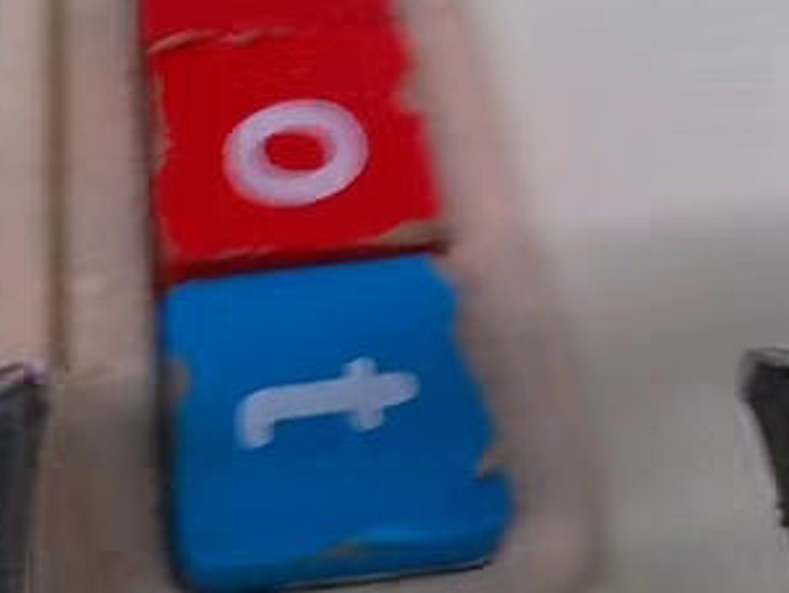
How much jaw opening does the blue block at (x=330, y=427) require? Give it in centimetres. ~3.1 cm
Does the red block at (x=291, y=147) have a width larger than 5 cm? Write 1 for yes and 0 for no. 0
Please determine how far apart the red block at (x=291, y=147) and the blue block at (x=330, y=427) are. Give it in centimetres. ~3.4 cm
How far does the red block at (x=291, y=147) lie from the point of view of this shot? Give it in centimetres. ~11.6 cm
